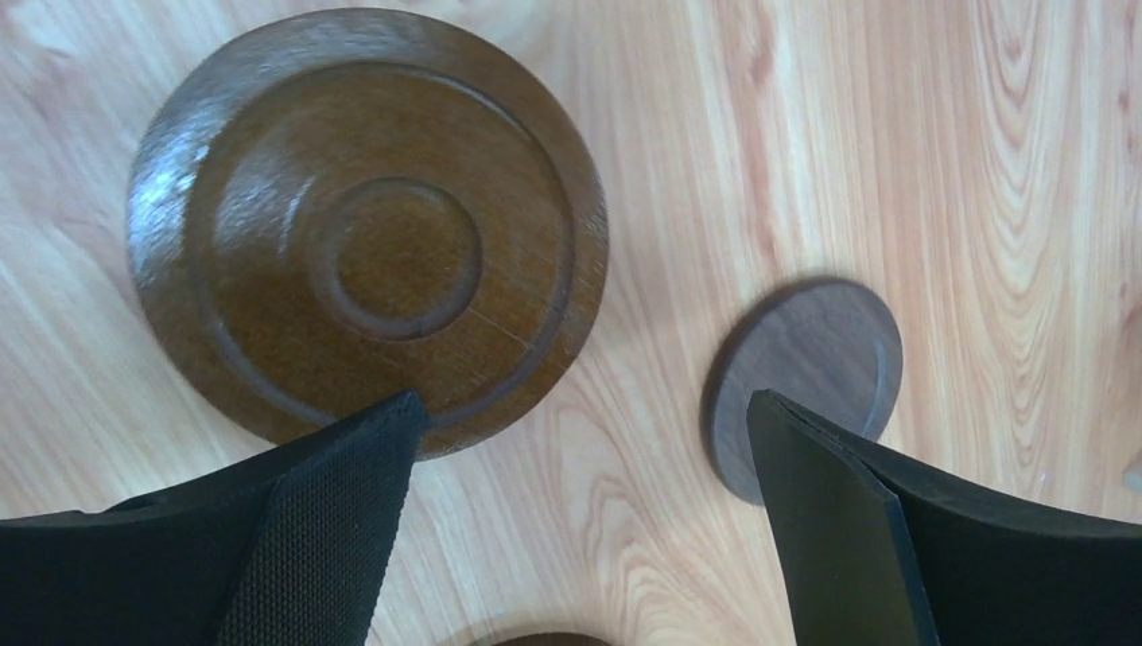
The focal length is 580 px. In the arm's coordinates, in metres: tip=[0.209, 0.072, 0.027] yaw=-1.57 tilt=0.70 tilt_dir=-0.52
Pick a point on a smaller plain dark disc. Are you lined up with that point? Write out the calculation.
Smaller plain dark disc: at (808, 370)
Spot straight below the gripper: (556, 379)
Offset right in the image ≈ 0.097 m
Offset up in the image ≈ -0.011 m
Image right, in the arm's axes = (cos(yaw), sin(yaw)) = (cos(-1.57), sin(-1.57)) = (0.001, -1.000)
Image up, in the arm's axes = (-sin(yaw), cos(yaw)) = (1.000, 0.001)
Move = offset right × image right + offset up × image up = 0.097 × (0.001, -1.000) + (-0.011) × (1.000, 0.001) = (-0.011, -0.097) m
New position = tip + move = (0.209, 0.072) + (-0.011, -0.097) = (0.198, -0.025) m
Distance to move = √((-0.011)² + (-0.097)²) = 0.098 m
Lined up (within 0.02 m)? 0.098 ≥ 0.02, so no
